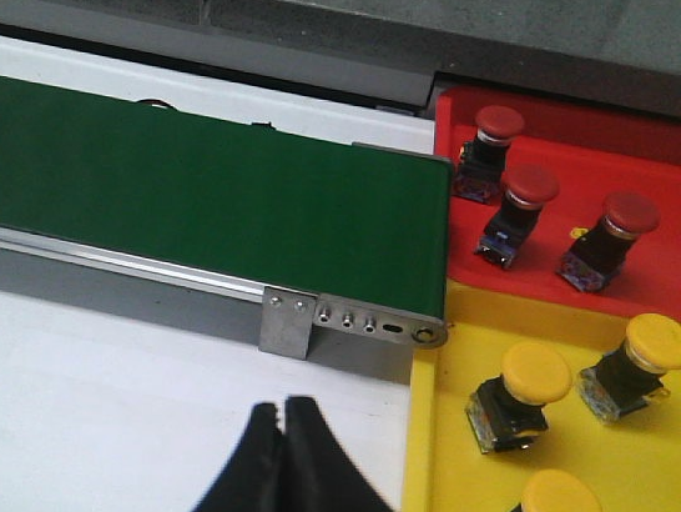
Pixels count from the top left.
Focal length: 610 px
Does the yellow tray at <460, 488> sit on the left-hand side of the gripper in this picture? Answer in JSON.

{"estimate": false}

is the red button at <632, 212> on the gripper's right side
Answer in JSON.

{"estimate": true}

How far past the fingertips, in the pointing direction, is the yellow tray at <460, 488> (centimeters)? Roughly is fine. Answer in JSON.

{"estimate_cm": 21}

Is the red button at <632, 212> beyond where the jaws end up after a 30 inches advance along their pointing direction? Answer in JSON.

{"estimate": false}

